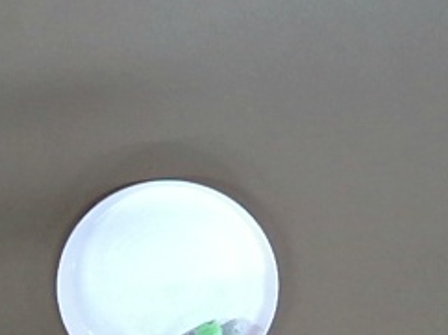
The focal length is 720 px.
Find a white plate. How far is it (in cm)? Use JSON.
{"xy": [167, 256], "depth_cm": 60.4}
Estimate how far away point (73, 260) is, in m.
0.60
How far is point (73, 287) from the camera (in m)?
0.60
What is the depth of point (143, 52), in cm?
58.8
